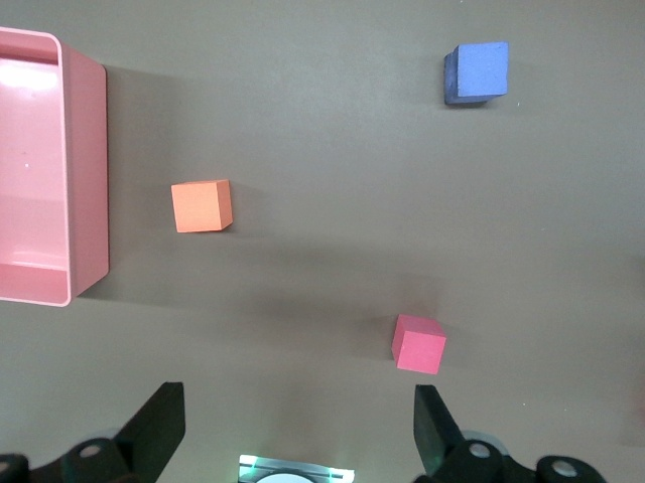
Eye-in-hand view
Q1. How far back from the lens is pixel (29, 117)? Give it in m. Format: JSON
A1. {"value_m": 0.539}

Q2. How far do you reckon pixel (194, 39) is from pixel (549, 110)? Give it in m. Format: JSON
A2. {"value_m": 0.486}

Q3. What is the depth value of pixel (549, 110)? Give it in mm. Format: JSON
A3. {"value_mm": 522}

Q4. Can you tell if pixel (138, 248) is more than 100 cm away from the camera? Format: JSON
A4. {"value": false}

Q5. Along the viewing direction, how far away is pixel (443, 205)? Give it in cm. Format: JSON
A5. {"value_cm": 55.6}

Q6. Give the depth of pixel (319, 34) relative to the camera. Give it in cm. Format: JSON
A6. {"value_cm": 50.9}

